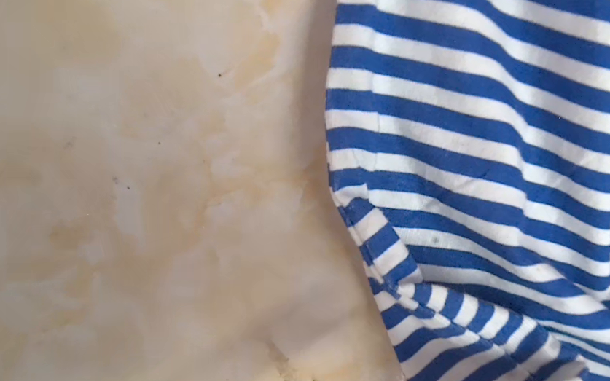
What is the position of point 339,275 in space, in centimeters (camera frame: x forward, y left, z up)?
(13.5, -1.1, -2.2)

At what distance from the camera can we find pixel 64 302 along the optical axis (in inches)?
5.57

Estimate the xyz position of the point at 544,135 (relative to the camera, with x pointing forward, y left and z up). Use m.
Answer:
(0.120, -0.063, 0.014)

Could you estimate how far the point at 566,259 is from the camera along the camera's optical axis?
0.406ft

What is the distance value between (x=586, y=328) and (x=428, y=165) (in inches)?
2.50

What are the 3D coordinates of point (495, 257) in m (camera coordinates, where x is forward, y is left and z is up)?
(0.124, -0.052, -0.017)

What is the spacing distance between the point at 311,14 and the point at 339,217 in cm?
4.9

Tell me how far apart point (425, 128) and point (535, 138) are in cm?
2.9

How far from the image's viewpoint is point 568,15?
0.112 m

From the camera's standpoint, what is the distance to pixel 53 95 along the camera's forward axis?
0.133m

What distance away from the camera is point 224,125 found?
0.431 feet

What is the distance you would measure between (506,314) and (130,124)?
0.109 meters

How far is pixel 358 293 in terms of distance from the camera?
13.6cm

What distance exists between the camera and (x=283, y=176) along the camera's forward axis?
5.20 inches

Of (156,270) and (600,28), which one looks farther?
(156,270)

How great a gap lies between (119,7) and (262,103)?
39mm

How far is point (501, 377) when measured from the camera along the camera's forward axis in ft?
0.414

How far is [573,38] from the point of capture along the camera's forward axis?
0.113m

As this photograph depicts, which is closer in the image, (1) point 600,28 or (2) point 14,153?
(1) point 600,28

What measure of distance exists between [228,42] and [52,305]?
0.080 m

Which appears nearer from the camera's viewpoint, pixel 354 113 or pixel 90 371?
pixel 354 113
